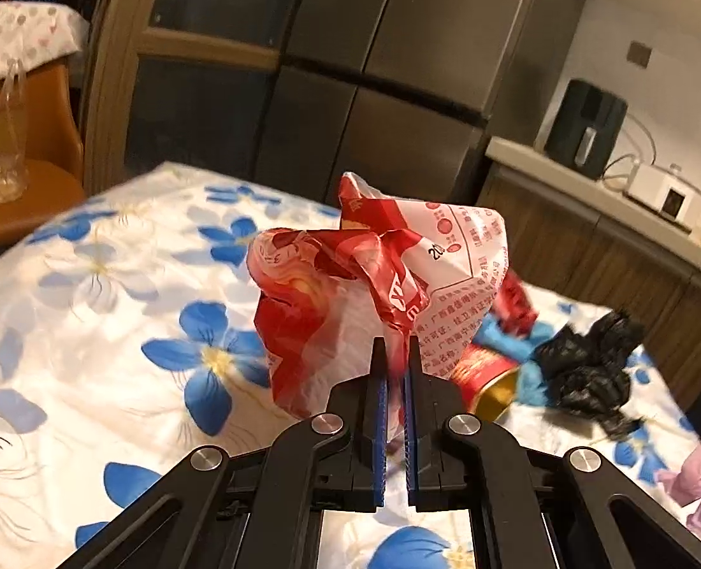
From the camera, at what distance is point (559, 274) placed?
2.933 feet

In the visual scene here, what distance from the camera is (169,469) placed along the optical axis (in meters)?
0.162

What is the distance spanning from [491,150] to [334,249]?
3.011 ft

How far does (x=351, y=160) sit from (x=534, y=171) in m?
0.490

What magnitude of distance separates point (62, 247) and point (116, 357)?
0.148 m

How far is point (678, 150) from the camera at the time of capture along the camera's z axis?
963 mm

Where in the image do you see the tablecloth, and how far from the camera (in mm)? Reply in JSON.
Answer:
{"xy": [83, 334], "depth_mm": 206}

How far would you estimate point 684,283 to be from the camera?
68.9 cm

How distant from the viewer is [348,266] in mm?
111

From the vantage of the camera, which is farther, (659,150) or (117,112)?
(659,150)

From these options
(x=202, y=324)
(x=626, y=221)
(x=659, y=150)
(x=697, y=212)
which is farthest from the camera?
(x=659, y=150)

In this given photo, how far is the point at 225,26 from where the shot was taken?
964 mm

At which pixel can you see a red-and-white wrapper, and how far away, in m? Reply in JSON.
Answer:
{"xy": [363, 283], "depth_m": 0.112}

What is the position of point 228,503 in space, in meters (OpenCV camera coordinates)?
(-0.026, 0.044, 0.067)

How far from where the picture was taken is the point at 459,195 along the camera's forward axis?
0.926 meters

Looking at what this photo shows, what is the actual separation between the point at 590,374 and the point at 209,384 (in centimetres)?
28.3

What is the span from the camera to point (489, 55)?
727mm

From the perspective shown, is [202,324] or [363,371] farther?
[202,324]

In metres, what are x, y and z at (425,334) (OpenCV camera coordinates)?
(0.023, 0.016, 0.121)
